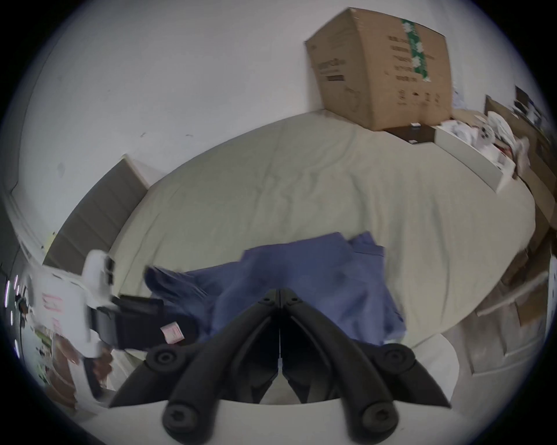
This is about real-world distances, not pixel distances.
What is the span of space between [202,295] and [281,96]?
1.122m

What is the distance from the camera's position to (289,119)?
890 mm

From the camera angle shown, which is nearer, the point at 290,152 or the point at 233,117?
the point at 290,152

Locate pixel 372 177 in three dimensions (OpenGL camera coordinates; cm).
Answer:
(21.1, 10.1, -32.2)

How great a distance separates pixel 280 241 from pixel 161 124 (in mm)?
1239

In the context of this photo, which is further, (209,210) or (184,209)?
(184,209)

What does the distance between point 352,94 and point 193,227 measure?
0.777 metres

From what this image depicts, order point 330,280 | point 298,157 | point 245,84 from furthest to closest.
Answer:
1. point 245,84
2. point 298,157
3. point 330,280

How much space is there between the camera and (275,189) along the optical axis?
1.322ft

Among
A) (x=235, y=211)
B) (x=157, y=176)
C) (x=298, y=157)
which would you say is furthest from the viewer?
(x=157, y=176)

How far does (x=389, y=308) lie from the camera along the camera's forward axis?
0.156 metres

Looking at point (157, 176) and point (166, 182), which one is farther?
point (157, 176)

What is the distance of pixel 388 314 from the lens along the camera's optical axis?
0.149 metres

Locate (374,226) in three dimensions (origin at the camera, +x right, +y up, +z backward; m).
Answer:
(0.160, -0.005, -0.246)

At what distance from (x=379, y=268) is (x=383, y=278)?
0.016 meters

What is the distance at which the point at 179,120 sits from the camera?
2.808ft

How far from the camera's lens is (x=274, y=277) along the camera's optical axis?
22.5cm

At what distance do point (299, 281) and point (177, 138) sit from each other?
124.9 cm

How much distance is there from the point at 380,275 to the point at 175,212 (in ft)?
2.030

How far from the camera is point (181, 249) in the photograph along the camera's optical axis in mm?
367

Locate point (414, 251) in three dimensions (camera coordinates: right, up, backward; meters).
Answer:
(0.206, -0.043, -0.190)

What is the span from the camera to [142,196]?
102.6 cm

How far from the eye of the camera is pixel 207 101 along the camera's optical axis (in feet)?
2.659
